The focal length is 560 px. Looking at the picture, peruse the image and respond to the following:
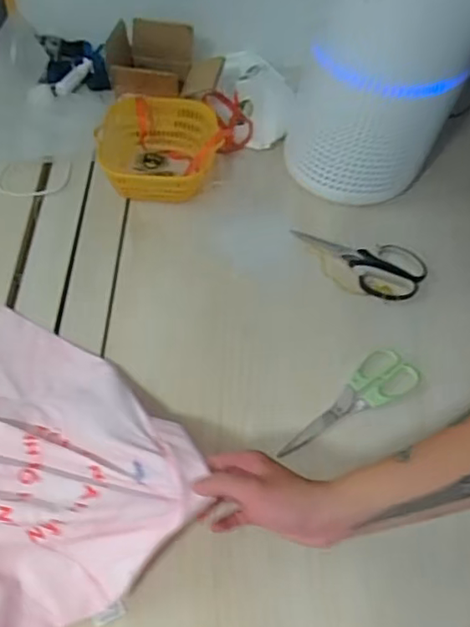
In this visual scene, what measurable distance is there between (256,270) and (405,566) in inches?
17.33

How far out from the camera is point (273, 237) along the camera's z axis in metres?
0.857

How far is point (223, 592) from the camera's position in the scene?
53.9cm

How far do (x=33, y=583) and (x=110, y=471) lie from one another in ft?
0.480

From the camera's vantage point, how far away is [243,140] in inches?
36.90

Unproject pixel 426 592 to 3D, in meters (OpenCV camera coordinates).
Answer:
(0.187, 0.282, 0.566)

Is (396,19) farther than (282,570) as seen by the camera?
Yes

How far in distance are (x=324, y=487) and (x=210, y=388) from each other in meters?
0.251

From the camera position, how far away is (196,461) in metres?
0.505

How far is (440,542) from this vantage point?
0.581 m

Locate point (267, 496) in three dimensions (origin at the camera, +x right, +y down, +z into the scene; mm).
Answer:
(25, 155, 463)

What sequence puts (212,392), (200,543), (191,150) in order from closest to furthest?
(200,543) → (212,392) → (191,150)

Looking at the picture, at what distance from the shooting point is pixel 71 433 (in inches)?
23.17

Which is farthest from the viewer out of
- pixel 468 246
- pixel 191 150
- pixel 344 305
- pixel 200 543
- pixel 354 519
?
pixel 468 246

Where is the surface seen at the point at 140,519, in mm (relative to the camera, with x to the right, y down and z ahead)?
(-87, 193, 488)

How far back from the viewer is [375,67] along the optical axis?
732 mm

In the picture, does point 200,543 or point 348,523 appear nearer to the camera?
point 348,523

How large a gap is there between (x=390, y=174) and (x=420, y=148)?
4.5 cm

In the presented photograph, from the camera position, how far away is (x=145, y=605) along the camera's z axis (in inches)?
20.42

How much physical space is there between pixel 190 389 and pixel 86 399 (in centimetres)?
13.4

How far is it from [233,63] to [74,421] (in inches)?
26.78

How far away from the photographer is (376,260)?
2.708 feet

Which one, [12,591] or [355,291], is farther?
[355,291]
